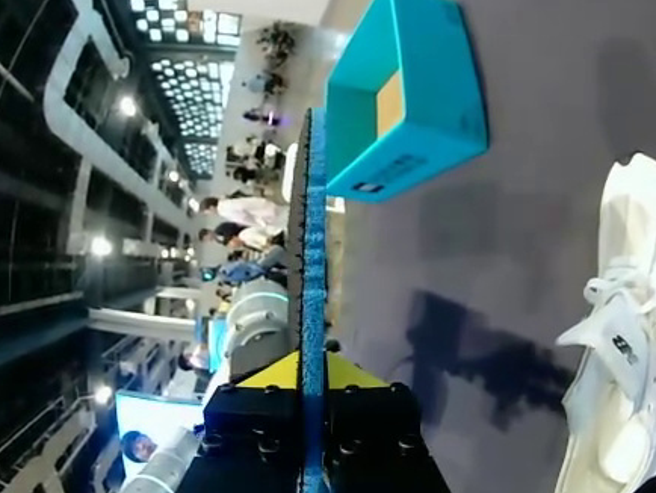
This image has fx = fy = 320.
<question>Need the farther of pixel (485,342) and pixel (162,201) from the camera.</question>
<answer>pixel (162,201)</answer>
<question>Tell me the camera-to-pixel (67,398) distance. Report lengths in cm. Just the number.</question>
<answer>369</answer>
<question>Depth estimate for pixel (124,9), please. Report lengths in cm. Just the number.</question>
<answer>395</answer>
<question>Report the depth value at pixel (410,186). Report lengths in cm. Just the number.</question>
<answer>58</answer>
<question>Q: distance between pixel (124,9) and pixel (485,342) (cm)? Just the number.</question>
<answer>726</answer>
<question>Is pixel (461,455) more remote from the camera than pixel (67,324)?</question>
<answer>no</answer>
